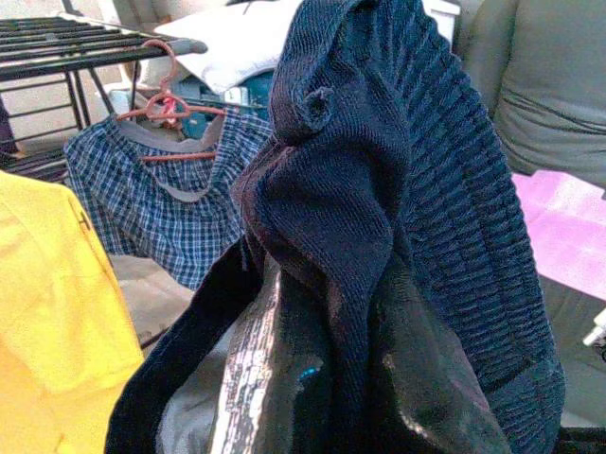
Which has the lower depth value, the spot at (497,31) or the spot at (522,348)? spot at (522,348)
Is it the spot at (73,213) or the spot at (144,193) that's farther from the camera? spot at (144,193)
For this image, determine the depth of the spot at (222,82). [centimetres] 101.5
